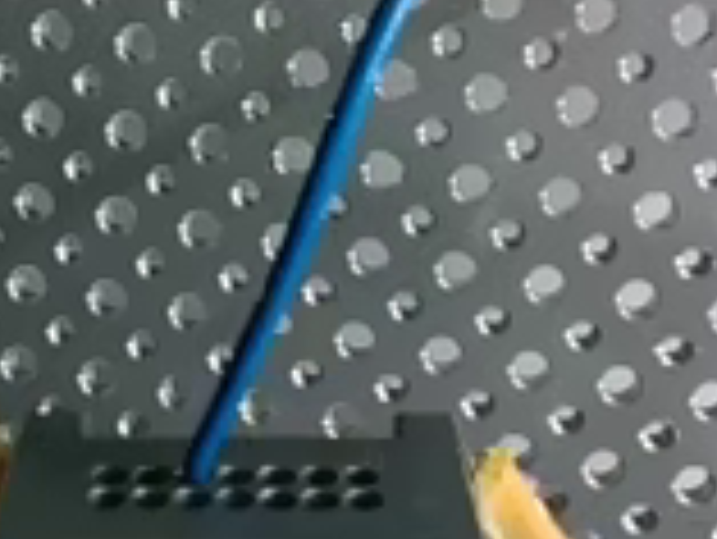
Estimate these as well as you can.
Question: How far from the camera would you say the point at (121,107) is? Tell me briefly.
Answer: Maybe 31.5 centimetres.

Question: Where along the depth axis is the point at (577,148), counting from the camera? Tell me briefly.
Answer: Depth: 31.0 centimetres.

Question: So how far is the point at (422,166) from the point at (682,331)? Tell me briefly.
Answer: I get 6.8 centimetres.

Question: For this image, determine the depth of the point at (600,340). Tell me briefly.
Answer: I'd say 31.7 centimetres.

Question: i need the depth for the point at (422,166)
Tell me briefly.
Answer: I'd estimate 31.2 centimetres.

Question: Camera distance of the point at (57,395)? Tell me briefly.
Answer: Maybe 32.8 centimetres.

